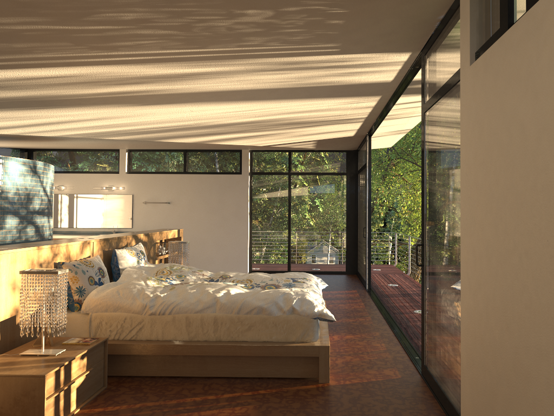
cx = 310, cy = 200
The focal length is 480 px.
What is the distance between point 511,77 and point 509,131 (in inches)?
8.5

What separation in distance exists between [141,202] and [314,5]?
7808 millimetres

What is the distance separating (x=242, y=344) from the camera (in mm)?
3487

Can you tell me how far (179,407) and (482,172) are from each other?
231cm

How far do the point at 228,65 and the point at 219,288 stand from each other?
5.74ft

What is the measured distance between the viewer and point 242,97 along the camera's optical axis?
168 inches

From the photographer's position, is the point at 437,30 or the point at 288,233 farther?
the point at 288,233

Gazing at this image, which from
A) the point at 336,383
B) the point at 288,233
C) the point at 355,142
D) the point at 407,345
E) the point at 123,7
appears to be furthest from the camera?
the point at 288,233

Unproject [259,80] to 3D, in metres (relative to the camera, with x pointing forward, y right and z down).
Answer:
(3.83, -0.41, -0.96)

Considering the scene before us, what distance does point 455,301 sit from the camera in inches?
109

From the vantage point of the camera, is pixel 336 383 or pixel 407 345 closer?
pixel 336 383

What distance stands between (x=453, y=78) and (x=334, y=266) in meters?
7.05

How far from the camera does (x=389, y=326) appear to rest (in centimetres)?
518

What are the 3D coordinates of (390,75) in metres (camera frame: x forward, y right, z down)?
(4.26, 0.72, -1.12)

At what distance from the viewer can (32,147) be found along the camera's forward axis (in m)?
8.74

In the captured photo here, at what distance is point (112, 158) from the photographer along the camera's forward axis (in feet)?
31.7

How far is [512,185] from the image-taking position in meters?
1.89

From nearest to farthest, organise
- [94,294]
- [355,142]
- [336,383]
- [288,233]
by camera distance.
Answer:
[336,383] → [94,294] → [355,142] → [288,233]

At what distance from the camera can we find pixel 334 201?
31.5ft

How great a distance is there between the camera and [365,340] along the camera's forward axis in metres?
4.60

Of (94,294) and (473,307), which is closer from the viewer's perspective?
(473,307)

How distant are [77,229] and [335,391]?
26.0 feet

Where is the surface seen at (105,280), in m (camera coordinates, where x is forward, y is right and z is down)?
(4.04, -1.73, 0.67)
